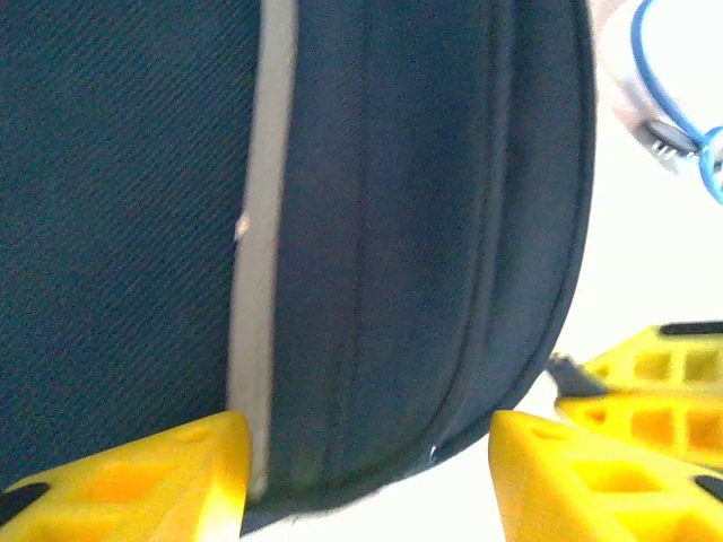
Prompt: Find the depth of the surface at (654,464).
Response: 68 millimeters

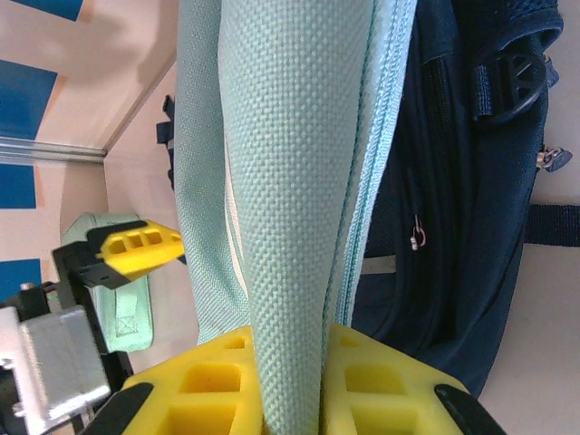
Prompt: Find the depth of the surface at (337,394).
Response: 60 millimeters

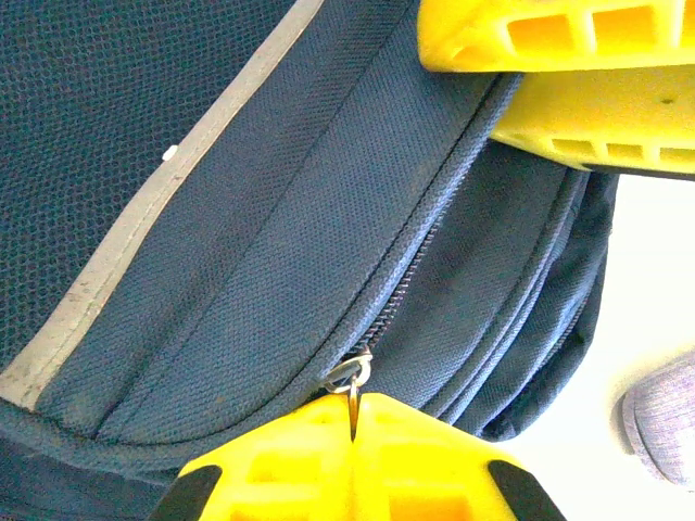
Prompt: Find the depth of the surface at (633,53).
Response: 59 millimeters

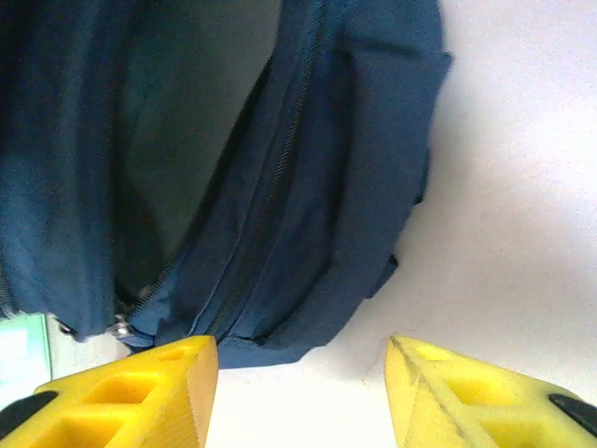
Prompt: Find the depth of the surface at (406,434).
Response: 78 millimeters

